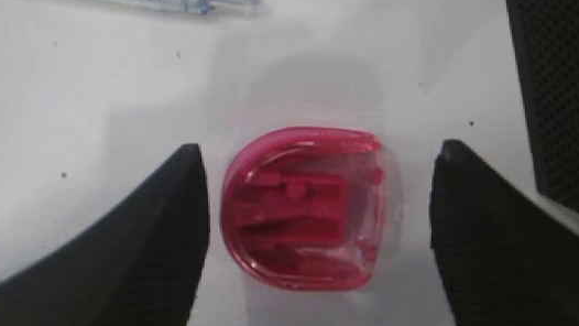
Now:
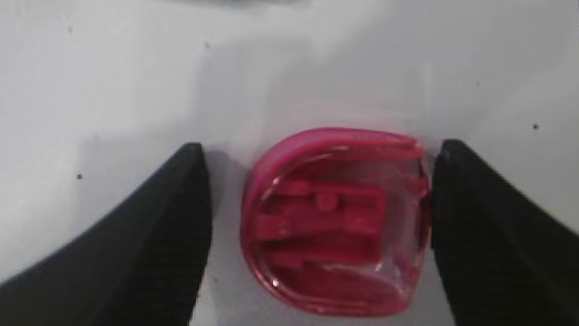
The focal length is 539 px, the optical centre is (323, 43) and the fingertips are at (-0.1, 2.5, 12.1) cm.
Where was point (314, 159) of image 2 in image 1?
[284, 154]
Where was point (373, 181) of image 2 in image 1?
[337, 172]
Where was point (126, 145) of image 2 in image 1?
[106, 147]
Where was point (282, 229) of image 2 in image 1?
[256, 216]
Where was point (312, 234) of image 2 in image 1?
[283, 219]
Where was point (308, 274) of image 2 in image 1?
[281, 255]
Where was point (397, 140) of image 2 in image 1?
[358, 136]
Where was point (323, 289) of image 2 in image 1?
[294, 267]
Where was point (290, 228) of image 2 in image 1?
[263, 215]
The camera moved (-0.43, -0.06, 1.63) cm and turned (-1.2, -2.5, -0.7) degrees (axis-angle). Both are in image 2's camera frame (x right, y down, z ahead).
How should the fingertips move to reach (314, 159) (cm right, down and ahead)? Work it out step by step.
In image 1: (284, 154)
Lens distortion: small
Without the rotation = (284, 154) rotated by (1.2, 2.5, 0.7) degrees = (306, 142)
Parallax in y = 142 − 159 = -17 px
Pixels from centre = 142 − 43 = 99 px
Depth = (focal length × move down − pixels from centre × move ahead) / parallax = (539 × (-0.06) − 99 × 1.63) / (-17) = (-32.34 − 161.37) / (-17) = -193.71 / (-17) = 11.4 cm
Right of the camera = (x − centre x) × depth / focal length = (314 − 323) × 11.4 / 539 = -0.2 cm
Down from the camera = (y − centre y) × depth / focal length = (159 − 43) × 11.4 / 539 = 2.5 cm
From the fingertips = (right, down, depth) − fingertips = (-0.2, 2.5, 11.4) − (-0.1, 2.5, 12.1) = (-0.1, 0.0, -0.7) cm
Would the fingertips close on that exact spot? yes
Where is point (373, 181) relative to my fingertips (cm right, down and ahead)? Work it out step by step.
In image 1: (337, 172)
Lens distortion: small
Without the rotation = (337, 172) rotated by (1.2, 2.5, 0.7) degrees = (359, 161)
Parallax in y = 161 − 181 = -20 px
Pixels from centre = 161 − 43 = 118 px
Depth = (focal length × move down − pixels from centre × move ahead) / parallax = (539 × (-0.06) − 118 × 1.63) / (-20) = (-32.34 − 192.34) / (-20) = -224.68 / (-20) = 11.2 cm
Right of the camera = (x − centre x) × depth / focal length = (373 − 323) × 11.2 / 539 = 1.0 cm
Down from the camera = (y − centre y) × depth / focal length = (181 − 43) × 11.2 / 539 = 2.9 cm
From the fingertips = (right, down, depth) − fingertips = (1.0, 2.9, 11.2) − (-0.1, 2.5, 12.1) = (1.1, 0.4, -0.9) cm
Would the fingertips close on that exact spot? yes
